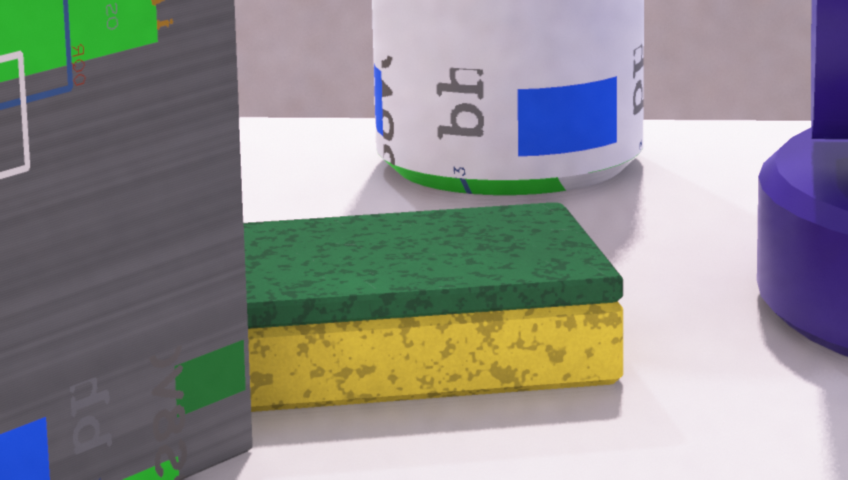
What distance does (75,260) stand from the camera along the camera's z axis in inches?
21.08

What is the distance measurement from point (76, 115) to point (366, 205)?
24.7 cm

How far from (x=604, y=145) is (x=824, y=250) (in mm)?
154

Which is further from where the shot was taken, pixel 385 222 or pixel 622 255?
pixel 622 255

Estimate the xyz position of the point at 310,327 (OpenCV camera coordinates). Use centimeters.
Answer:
(-2.5, 1.9, 60.6)

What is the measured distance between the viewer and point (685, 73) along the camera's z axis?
3.989ft

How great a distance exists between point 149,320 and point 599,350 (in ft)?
0.375

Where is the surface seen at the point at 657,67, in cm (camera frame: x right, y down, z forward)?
(10.3, -7.6, 121.7)

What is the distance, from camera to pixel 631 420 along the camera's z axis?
600 millimetres

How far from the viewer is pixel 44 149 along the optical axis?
0.524m

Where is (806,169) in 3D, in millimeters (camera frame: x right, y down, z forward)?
(92, -17, 664)

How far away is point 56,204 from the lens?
529 mm

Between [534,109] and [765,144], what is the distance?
95mm

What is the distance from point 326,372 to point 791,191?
12.3 cm

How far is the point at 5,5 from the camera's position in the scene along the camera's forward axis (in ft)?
1.674

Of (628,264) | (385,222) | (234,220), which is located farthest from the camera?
(628,264)

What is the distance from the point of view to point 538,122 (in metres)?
0.766

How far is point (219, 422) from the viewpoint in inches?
22.71

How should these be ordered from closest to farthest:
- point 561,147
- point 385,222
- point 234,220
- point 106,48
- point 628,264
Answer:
1. point 106,48
2. point 234,220
3. point 385,222
4. point 628,264
5. point 561,147

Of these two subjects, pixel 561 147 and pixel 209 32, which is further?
pixel 561 147

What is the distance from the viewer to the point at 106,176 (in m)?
0.538

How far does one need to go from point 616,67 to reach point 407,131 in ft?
0.203
